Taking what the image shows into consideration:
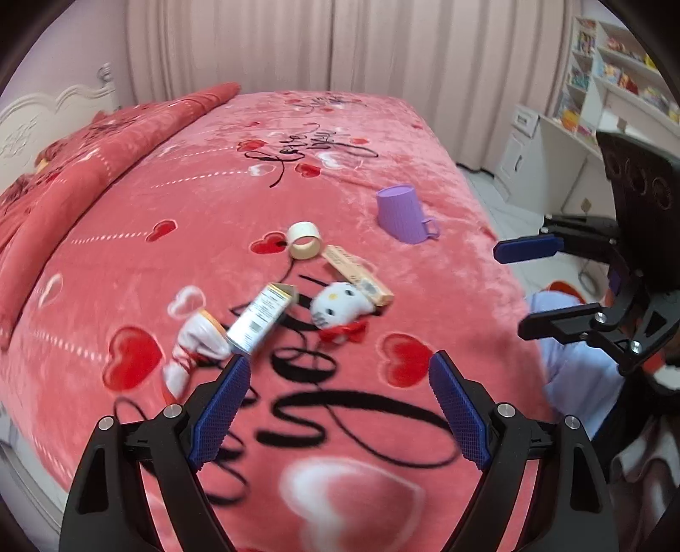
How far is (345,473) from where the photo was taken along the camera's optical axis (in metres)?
0.170

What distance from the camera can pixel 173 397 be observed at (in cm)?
18.6

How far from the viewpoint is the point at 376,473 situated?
0.554 ft

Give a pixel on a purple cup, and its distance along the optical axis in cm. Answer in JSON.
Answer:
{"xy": [403, 212], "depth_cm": 32.8}

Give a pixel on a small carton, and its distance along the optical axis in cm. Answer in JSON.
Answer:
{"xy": [261, 316], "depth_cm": 21.9}

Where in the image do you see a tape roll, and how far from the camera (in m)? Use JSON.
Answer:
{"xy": [304, 239], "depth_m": 0.311}

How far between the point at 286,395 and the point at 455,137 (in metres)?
2.027

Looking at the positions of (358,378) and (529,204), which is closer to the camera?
(358,378)

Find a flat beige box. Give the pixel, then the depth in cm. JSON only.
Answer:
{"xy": [357, 276], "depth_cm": 27.1}

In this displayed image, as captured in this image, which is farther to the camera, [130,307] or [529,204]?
[529,204]

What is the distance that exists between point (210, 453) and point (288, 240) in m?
0.254

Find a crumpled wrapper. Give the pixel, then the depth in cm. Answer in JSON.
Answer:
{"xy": [193, 343], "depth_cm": 21.4}

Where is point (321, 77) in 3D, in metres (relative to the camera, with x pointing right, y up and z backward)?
(-0.104, 1.378, -1.265)

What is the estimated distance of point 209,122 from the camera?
79.6 cm

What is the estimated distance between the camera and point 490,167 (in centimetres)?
167.2

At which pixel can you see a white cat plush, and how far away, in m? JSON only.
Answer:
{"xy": [335, 303], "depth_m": 0.245}

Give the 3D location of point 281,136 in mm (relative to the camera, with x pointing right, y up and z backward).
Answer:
(-154, 424, -611)

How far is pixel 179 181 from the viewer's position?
0.466 metres

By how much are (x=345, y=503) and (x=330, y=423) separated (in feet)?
0.233

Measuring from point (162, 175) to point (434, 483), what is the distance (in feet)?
2.507

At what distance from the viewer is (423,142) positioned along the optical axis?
0.634 metres

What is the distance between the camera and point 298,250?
1.000ft

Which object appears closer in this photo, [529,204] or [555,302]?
[555,302]
